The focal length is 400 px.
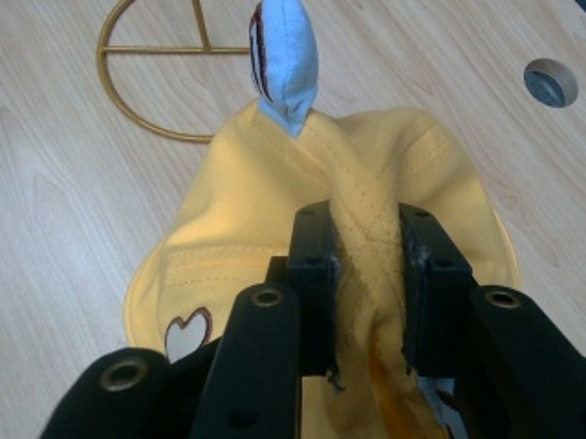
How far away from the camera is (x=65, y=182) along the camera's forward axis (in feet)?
0.921

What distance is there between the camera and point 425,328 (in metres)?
0.080

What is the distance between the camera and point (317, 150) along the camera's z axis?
12.7cm

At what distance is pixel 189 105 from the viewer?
11.90 inches

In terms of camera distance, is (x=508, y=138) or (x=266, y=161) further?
(x=508, y=138)

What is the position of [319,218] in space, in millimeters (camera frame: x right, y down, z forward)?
(7, 0, 99)

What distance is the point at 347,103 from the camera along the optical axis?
0.310 m

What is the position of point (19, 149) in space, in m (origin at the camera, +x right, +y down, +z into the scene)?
(-0.188, -0.049, 0.286)

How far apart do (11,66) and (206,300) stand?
11.72 inches

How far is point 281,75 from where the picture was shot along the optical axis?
0.382 feet

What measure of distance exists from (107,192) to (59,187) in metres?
0.032

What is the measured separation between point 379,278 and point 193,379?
0.047 m

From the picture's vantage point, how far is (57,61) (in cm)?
30.8

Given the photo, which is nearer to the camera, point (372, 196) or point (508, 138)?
point (372, 196)

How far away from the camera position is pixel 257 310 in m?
0.069

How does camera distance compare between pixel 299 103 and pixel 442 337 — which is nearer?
pixel 442 337

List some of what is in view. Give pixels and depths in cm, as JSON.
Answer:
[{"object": "small blue ear", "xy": [284, 61], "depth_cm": 11.4}]

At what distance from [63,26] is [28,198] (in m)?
0.141
